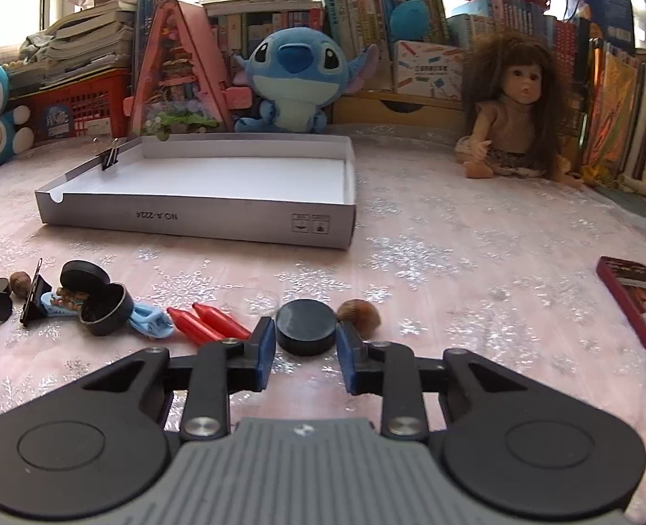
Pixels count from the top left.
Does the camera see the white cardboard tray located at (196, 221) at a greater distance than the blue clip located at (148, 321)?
Yep
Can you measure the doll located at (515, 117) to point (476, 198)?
0.202 metres
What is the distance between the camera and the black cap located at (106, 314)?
0.169 metres
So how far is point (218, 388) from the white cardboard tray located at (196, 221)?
0.203 metres
